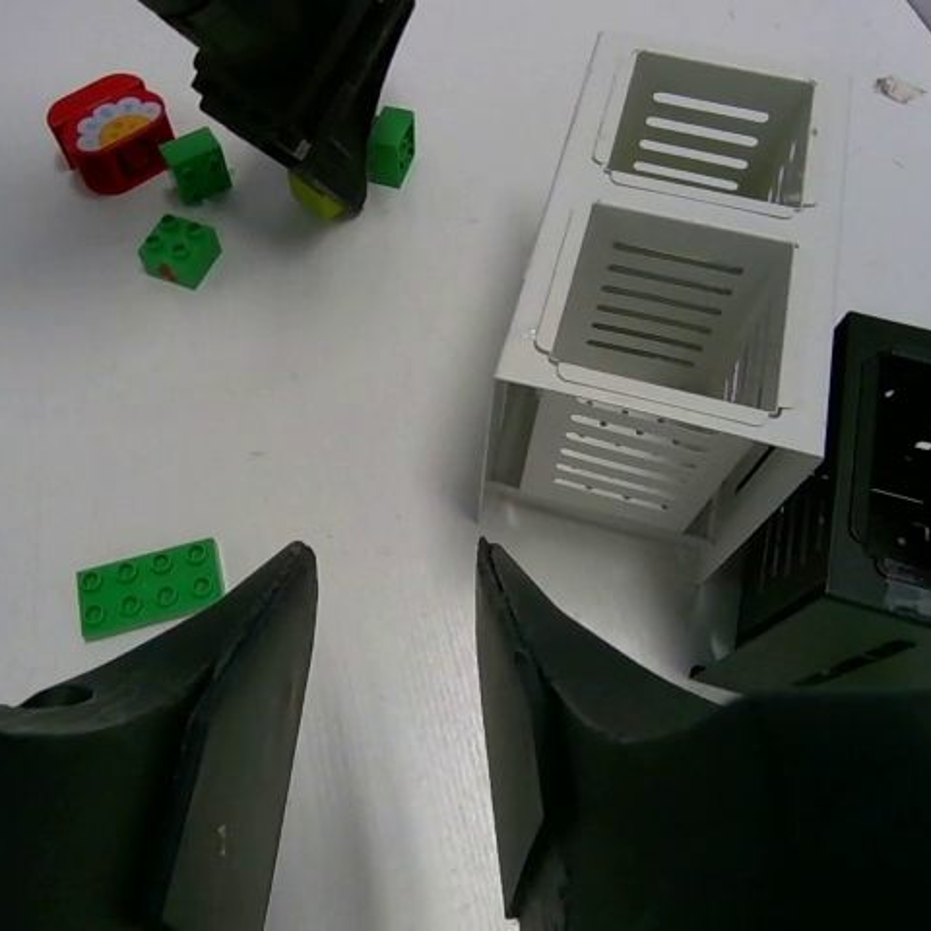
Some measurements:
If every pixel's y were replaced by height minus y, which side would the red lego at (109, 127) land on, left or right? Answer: Left.
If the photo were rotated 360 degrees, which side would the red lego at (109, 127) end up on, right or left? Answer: Left.
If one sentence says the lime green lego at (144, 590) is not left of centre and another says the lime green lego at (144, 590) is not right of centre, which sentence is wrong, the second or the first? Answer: The first.
